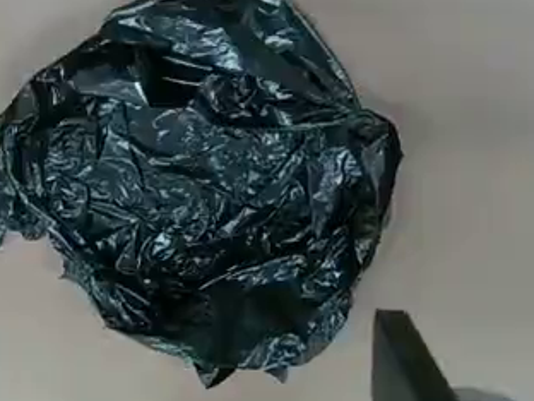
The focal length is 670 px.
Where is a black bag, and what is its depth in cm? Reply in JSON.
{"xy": [204, 168], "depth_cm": 62.6}
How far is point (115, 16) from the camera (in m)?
0.58
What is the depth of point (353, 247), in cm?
61.6
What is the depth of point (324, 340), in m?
0.62
